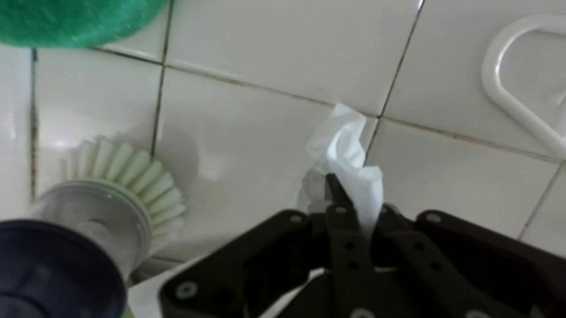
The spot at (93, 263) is 72 mm above the work surface.
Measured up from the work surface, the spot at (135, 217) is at 30 mm.
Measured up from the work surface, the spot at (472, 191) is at 0 mm.
